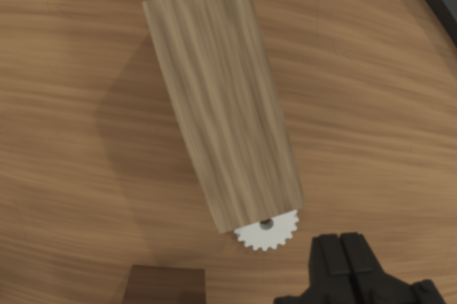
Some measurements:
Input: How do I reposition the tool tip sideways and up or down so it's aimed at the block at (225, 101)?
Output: left 4.2 cm / up 4.2 cm
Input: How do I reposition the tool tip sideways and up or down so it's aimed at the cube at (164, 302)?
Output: left 8.7 cm / down 9.1 cm
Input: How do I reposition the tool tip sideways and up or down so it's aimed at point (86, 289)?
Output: left 16.6 cm / down 12.2 cm
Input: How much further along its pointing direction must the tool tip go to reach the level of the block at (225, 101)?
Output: about 4.9 cm
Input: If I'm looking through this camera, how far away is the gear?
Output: about 22.0 cm
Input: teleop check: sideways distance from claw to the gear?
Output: left 1.8 cm
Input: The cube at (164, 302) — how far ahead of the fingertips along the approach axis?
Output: about 4.4 cm
